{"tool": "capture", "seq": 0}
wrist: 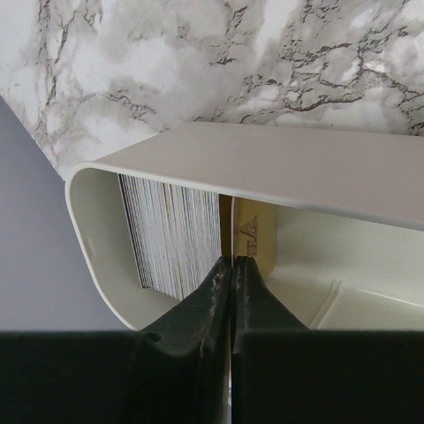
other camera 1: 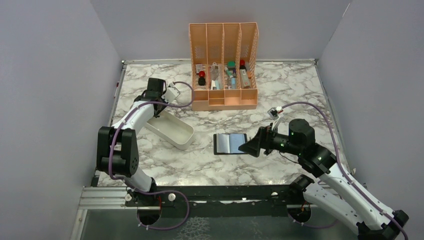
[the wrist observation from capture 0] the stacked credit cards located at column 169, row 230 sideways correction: left 3.5 cm
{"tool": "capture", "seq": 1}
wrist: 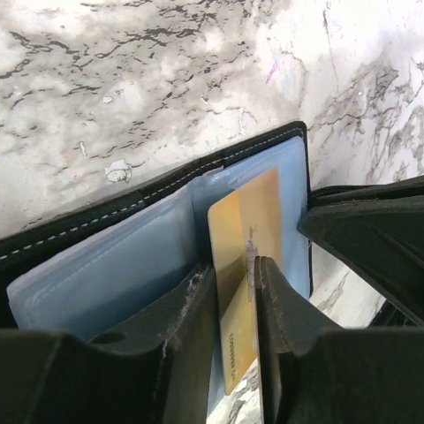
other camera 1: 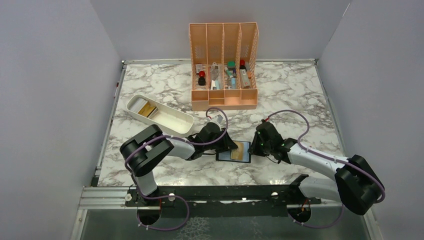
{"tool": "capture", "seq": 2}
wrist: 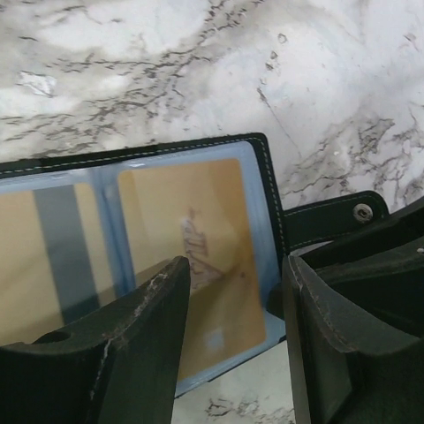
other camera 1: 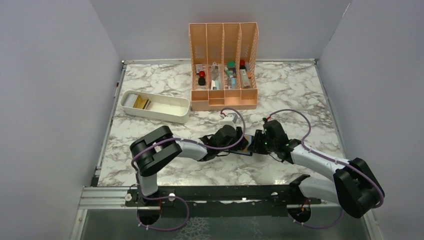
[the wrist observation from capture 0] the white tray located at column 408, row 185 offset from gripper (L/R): right 5.6 cm
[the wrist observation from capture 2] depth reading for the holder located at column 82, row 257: 13.1 cm
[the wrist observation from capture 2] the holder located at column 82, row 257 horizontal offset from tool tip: left 5.3 cm
